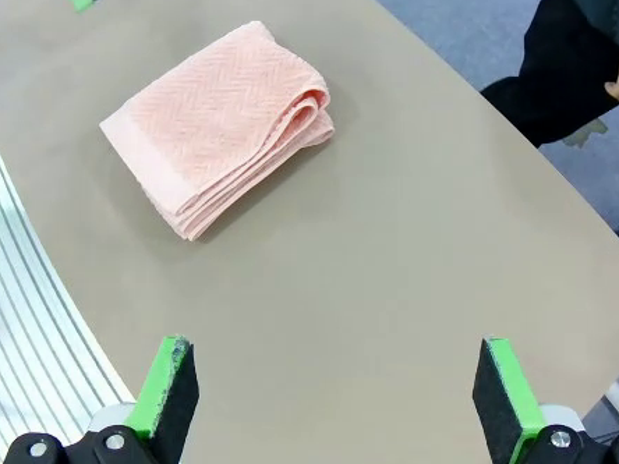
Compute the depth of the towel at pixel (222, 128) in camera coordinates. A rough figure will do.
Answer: 59 centimetres
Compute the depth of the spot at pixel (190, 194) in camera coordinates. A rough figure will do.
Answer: 56 centimetres
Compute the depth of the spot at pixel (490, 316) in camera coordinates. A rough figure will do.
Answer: 57 centimetres
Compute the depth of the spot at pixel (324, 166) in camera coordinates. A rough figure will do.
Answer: 63 centimetres
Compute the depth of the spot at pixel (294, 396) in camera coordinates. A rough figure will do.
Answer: 56 centimetres
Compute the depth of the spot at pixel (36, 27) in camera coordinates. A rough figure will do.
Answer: 75 centimetres
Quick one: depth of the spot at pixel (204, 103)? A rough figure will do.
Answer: 60 centimetres
